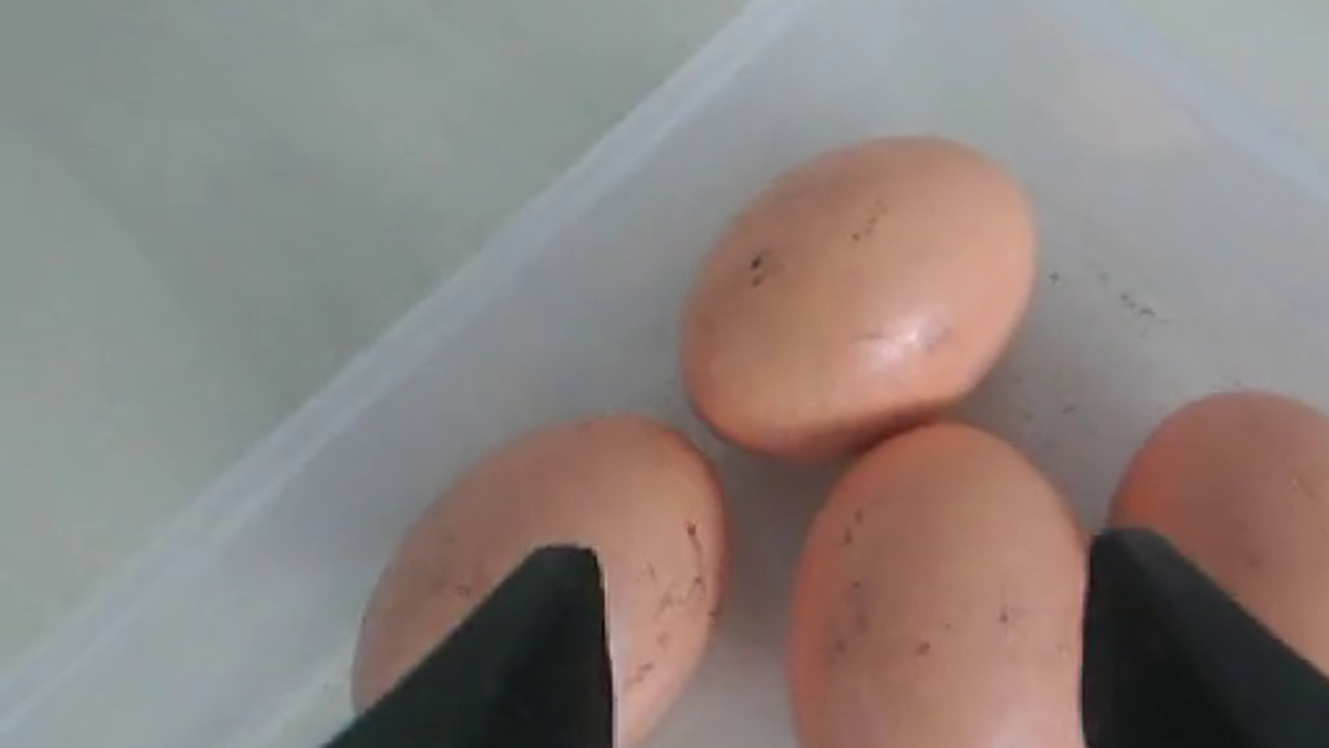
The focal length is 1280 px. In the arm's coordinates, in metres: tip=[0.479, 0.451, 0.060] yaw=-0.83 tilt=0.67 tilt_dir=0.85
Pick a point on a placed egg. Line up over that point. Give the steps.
Placed egg: pixel (938, 619)
Where the gripper would land: (854, 646)
Error right in the image ≈ 0.010 m
Error up in the image ≈ 0.003 m
Image right, in the arm's axes = (cos(yaw), sin(yaw)) = (cos(-0.83), sin(-0.83)) = (0.675, -0.738)
Image up, in the arm's axes = (-sin(yaw), cos(yaw)) = (0.738, 0.675)
Move = error right × image right + error up × image up = 0.010 × (0.675, -0.738) + 0.003 × (0.738, 0.675) = (0.009, -0.005) m
Target = tip + move = (0.479, 0.451) + (0.009, -0.005) = (0.488, 0.446) m
Distance to move = √(0.009² + (-0.005)²) = 0.010 m
Lined up already (within 0.02 m)? 0.010 < 0.02, so yes
